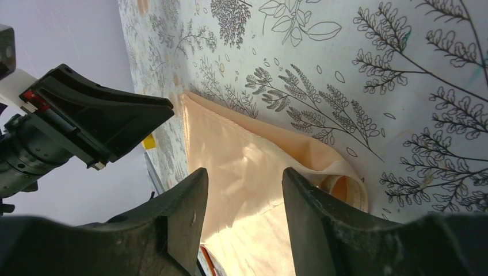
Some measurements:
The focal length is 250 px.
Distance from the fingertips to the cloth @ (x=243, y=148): 6.0 cm.
